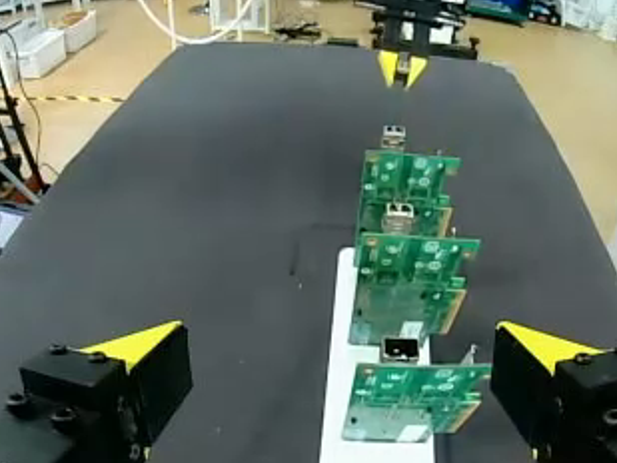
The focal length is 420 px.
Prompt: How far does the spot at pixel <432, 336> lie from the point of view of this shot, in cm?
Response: 33.6

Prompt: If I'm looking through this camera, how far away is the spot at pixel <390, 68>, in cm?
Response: 44.5

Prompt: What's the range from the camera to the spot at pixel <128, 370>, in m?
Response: 0.081

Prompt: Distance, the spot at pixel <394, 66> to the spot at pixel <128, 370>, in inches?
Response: 17.4

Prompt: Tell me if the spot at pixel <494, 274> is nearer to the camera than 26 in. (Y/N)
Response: Y

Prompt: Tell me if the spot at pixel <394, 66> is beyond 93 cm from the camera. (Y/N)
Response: N

